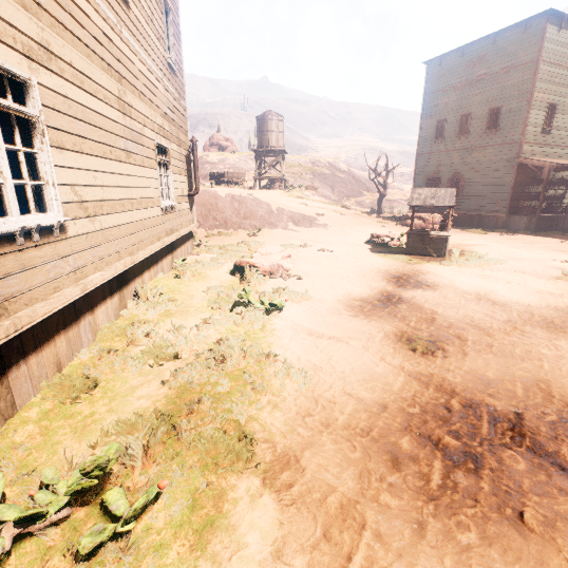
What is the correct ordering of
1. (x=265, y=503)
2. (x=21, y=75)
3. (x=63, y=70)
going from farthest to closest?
(x=63, y=70) > (x=21, y=75) > (x=265, y=503)

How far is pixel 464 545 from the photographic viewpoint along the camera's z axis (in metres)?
2.13

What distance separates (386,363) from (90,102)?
18.7ft

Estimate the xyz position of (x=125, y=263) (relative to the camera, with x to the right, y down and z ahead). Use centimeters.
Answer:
(-277, -34, 595)

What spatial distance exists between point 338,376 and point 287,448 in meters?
1.44

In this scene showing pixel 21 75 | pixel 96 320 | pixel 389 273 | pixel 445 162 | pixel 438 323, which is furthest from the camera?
pixel 445 162

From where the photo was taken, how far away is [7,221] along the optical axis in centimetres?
329

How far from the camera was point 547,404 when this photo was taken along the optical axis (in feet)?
11.9

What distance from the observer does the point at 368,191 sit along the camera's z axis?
51339 millimetres

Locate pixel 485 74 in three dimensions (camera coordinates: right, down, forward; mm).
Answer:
(12329, -12767, 21377)

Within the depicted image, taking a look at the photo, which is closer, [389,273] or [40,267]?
[40,267]

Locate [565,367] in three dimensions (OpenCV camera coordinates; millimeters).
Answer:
(3767, 1133, 4429)

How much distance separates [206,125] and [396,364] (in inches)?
3217

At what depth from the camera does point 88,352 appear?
15.6 feet

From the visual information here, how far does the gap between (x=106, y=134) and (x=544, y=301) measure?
9.02 metres

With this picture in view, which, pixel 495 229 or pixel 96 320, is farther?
pixel 495 229

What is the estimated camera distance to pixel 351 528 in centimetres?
224

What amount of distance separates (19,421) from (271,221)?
1665 centimetres

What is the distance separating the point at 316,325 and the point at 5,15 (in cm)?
525

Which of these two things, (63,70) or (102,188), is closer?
(63,70)

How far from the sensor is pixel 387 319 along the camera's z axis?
6.18 meters

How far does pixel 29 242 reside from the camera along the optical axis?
3627mm

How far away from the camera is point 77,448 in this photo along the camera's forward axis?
298 centimetres
